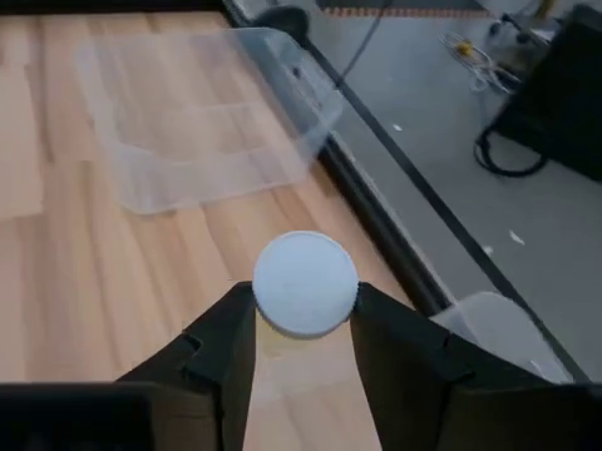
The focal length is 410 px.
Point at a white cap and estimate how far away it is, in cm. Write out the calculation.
Location: (302, 282)
Edges: (280, 331), (328, 236)
Apparent size = sqrt((328 - 280)**2 + (331 - 236)**2) = 106 px
Actual size ~ 2.8 cm
Distance from the camera = focal length * actual size / apparent size = 410 * 2.8 / 106 = 10.8 cm
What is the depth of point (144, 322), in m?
0.28
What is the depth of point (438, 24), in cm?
274.5
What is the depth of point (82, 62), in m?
0.36
